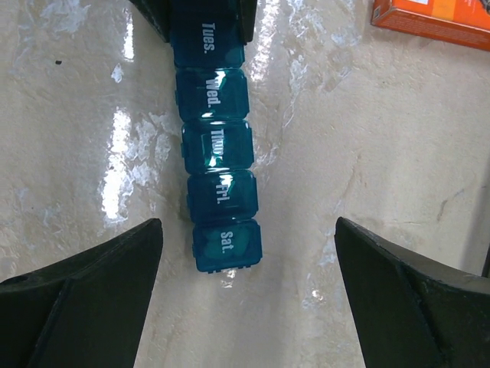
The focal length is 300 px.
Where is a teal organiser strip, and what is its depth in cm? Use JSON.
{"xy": [211, 93], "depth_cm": 16.6}
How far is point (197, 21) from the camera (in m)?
0.161
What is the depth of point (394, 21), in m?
0.195
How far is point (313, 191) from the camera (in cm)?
20.7
